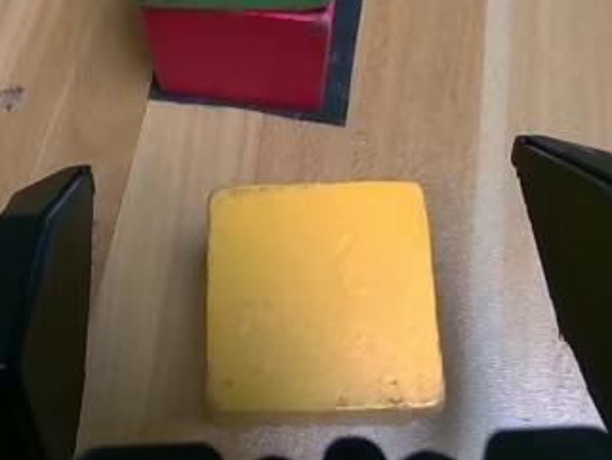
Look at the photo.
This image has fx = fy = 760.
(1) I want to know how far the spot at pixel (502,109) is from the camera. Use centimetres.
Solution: 19.2 cm
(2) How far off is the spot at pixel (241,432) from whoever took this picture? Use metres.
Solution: 0.163 m
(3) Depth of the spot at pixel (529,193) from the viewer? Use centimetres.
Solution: 12.5 cm
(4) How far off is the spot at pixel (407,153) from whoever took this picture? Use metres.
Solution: 0.186 m
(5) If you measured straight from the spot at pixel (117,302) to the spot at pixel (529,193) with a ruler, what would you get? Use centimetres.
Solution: 9.3 cm
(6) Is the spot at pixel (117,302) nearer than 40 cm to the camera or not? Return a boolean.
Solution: true
